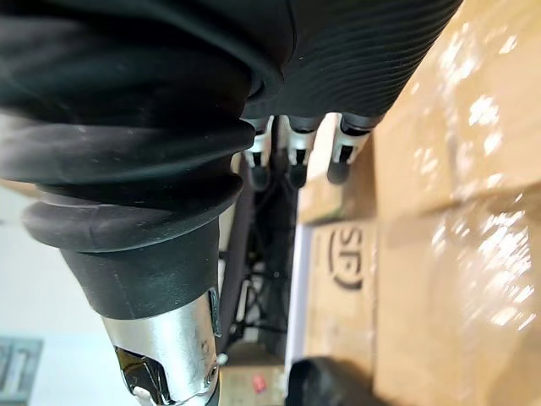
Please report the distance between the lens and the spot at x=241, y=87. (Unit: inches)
Approximately 2.1 in.
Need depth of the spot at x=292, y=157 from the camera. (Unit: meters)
I'd estimate 0.143 m.
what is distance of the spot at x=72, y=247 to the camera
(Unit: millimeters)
Estimated at 51 mm.
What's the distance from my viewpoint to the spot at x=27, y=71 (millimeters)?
Estimated at 36 mm.
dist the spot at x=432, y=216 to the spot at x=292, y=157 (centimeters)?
That's roughly 9.3 cm.
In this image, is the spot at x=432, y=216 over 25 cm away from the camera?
no
